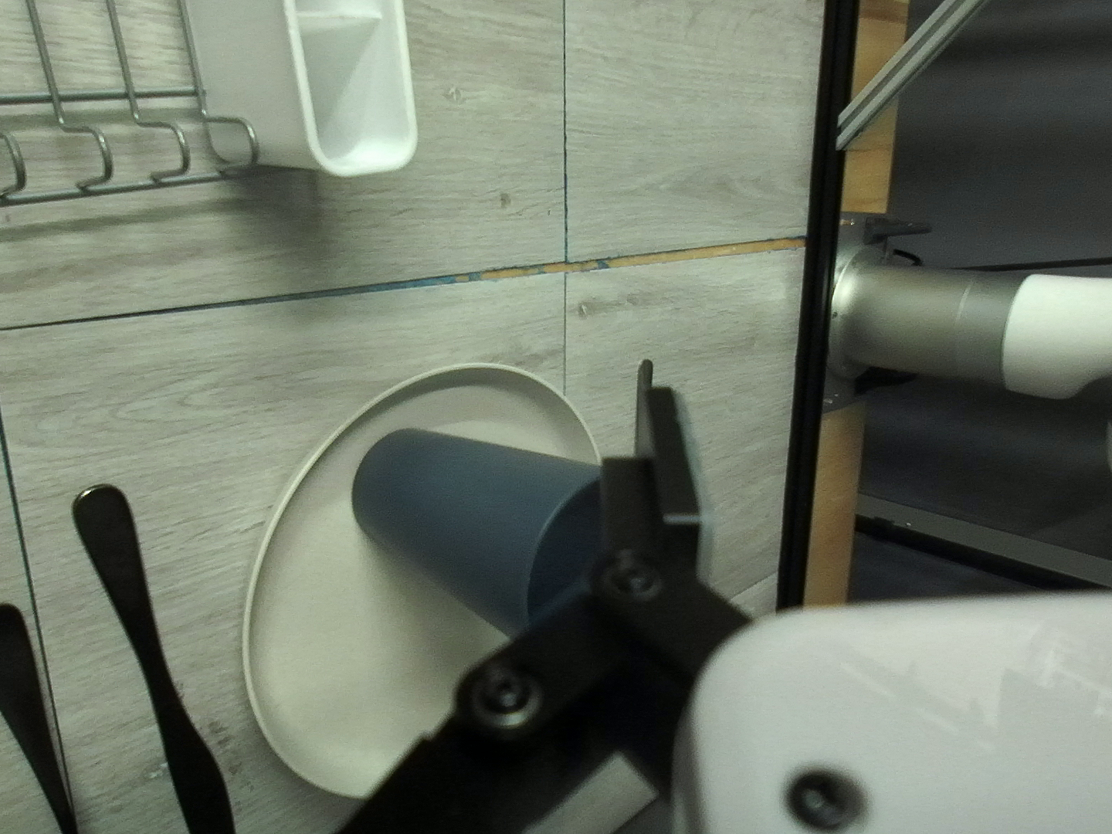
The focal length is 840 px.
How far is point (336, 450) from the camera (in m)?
0.424
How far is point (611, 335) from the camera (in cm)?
56.3
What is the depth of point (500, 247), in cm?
47.8
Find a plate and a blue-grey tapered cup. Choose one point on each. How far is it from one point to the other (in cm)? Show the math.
Plate: pixel (362, 644), depth ≈ 45.9 cm
Blue-grey tapered cup: pixel (486, 508), depth ≈ 35.6 cm
Difference across the image ≈ 11.6 cm
Depth difference = 45.9 − 35.6 = 10.3 cm
Straight-line distance = √(difference across the image² + depth difference²) = √(11.6² + 10.3²) = 15.5 cm
